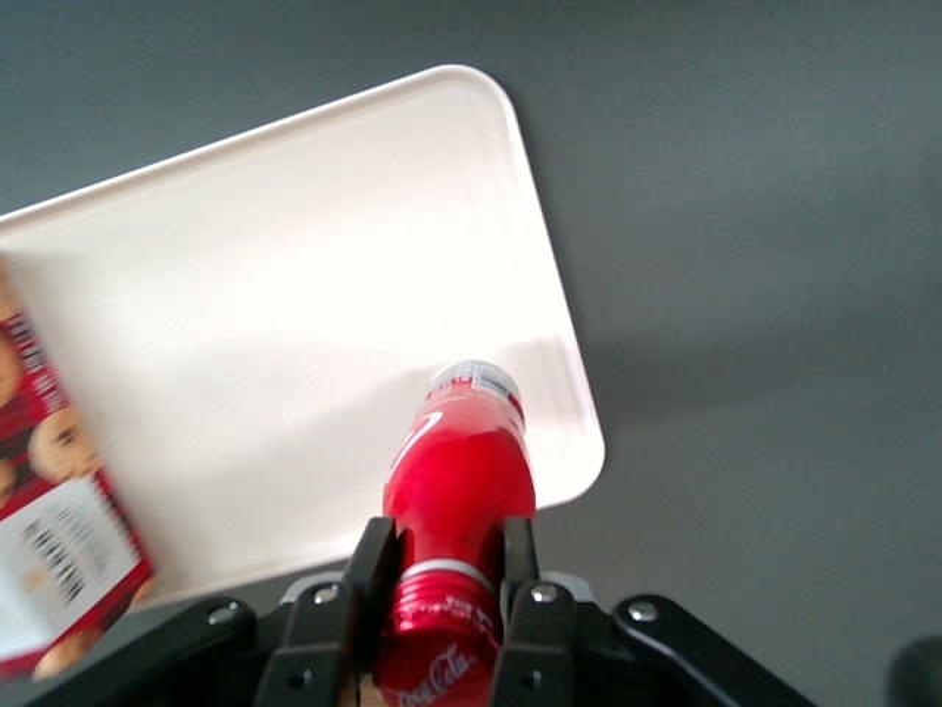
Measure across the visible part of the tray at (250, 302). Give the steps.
Real size ≈ 31.2 cm
Edge pixels: (86, 423), (554, 267)
Size in pixels = √((554 − 86)² + (423 − 267)²) = 493 px
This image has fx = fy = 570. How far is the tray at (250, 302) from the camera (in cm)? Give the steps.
Distance from the camera = focal length × real size ÷ size in pixels = 570 × 31.2 ÷ 493 = 36.1 cm
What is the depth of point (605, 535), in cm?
37.2
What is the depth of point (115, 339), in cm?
34.8
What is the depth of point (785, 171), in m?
0.315
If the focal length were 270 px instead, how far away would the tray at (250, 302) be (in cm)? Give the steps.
Distance from the camera = focal length × real size ÷ size in pixels = 270 × 31.2 ÷ 493 = 17.1 cm
